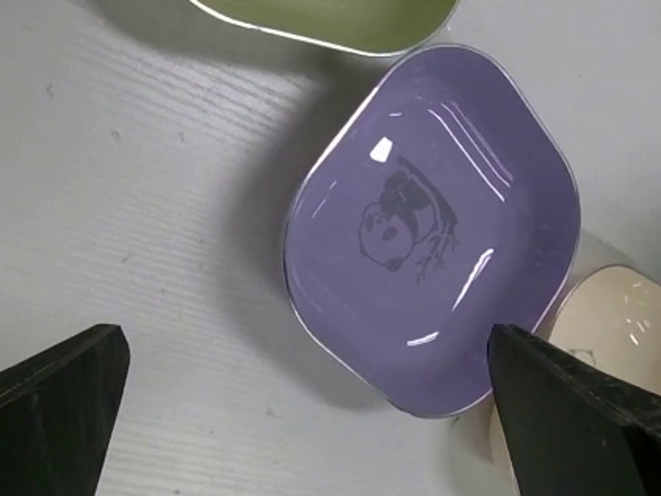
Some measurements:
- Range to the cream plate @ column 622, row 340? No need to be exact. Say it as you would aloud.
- Three hundred eighty-six millimetres.
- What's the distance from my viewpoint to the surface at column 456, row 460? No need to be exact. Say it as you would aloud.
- Three hundred twenty-nine millimetres.
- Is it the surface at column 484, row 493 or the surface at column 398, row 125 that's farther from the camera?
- The surface at column 484, row 493.
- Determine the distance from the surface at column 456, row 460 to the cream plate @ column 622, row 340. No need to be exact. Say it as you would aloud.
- One hundred forty-two millimetres.
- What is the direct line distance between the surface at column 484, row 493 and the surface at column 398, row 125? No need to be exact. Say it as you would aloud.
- Two hundred thirteen millimetres.
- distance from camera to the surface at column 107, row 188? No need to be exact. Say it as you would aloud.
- Two hundred twenty-five millimetres.
